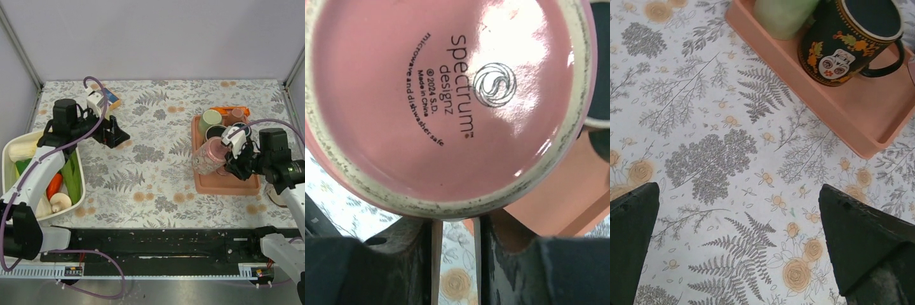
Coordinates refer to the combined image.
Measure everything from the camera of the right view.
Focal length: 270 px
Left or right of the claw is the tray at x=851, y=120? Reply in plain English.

Relative to the gripper, the tray at x=851, y=120 is on the right.

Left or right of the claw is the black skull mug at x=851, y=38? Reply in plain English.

Relative to the gripper, the black skull mug at x=851, y=38 is on the right.

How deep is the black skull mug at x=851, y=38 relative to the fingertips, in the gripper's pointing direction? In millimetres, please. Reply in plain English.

The approach depth from the fingertips to the black skull mug at x=851, y=38 is about 261 mm.

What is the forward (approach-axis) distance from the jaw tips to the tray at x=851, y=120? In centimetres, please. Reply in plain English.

The tray at x=851, y=120 lies ahead of the gripper tips, along the gripper axis, by 22.2 cm.

